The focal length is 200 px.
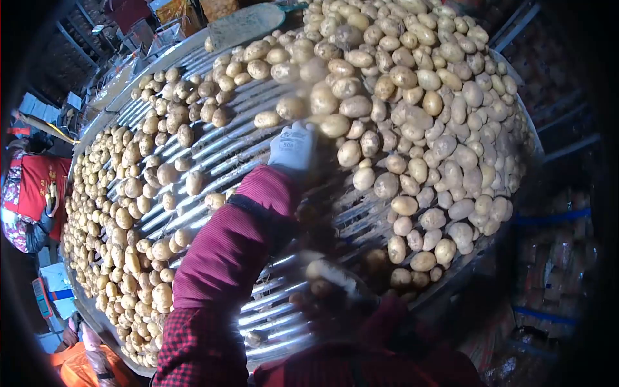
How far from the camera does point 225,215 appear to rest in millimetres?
255

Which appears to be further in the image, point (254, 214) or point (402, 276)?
point (402, 276)

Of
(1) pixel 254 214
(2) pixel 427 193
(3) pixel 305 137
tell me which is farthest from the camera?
(2) pixel 427 193

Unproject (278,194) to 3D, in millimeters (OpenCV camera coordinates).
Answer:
(-37, -3, 281)

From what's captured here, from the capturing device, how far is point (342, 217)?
390mm

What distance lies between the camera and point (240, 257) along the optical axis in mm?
239

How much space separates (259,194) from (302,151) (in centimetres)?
10.3

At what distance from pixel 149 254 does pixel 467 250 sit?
75.5cm

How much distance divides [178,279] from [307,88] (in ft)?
1.450

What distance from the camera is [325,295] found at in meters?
0.273

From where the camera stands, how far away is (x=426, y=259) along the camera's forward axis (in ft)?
1.102

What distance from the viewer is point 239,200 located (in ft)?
0.914

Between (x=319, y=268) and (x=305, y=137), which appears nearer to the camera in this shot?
(x=319, y=268)

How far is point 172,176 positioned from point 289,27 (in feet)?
1.719

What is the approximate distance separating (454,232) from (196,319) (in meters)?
0.496

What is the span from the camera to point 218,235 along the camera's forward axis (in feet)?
0.781

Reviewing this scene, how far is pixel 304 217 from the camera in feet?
1.287

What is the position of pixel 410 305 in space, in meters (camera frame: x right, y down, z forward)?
(0.239, 0.248, 0.351)

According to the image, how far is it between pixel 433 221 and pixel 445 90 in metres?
0.284

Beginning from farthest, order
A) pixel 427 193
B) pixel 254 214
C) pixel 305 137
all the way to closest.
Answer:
pixel 427 193 > pixel 305 137 > pixel 254 214

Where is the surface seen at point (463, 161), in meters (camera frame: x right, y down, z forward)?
(0.320, -0.069, 0.301)

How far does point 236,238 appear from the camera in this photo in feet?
0.811
